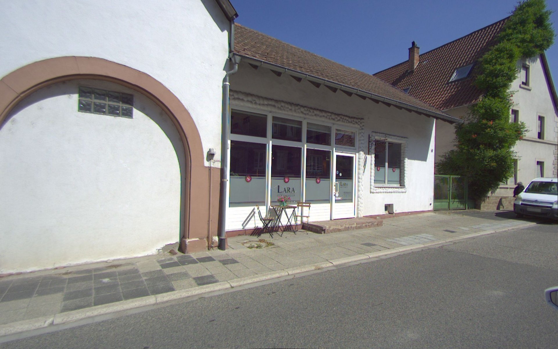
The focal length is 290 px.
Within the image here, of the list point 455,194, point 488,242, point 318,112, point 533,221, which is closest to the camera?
point 488,242

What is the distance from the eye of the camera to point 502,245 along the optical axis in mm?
6740

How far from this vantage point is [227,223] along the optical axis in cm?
708

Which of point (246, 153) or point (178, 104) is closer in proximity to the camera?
point (178, 104)

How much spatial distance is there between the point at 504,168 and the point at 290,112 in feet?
39.4

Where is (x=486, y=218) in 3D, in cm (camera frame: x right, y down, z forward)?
(786, 155, 1096)

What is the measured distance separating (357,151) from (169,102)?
662cm

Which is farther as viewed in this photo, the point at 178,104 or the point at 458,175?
the point at 458,175

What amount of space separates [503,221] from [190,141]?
11280 millimetres

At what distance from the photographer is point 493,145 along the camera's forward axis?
46.5ft

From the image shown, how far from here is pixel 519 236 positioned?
25.8 ft

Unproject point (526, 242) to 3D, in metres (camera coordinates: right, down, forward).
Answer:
(6.11, 1.58, 7.13)

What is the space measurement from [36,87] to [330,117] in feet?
23.3

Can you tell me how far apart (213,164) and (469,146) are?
14381 mm

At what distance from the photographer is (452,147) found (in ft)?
52.0

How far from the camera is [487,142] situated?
1413 cm

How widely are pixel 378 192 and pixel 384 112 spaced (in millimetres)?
2922

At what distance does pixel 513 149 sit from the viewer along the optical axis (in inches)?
641

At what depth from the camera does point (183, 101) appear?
17.9 ft

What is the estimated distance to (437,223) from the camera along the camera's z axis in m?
9.48

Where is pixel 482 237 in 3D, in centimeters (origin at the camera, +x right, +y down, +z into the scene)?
(547, 158, 776)

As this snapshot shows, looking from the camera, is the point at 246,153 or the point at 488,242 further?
the point at 246,153

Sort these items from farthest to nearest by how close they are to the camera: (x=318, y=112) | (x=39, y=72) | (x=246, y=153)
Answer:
(x=246, y=153) → (x=318, y=112) → (x=39, y=72)
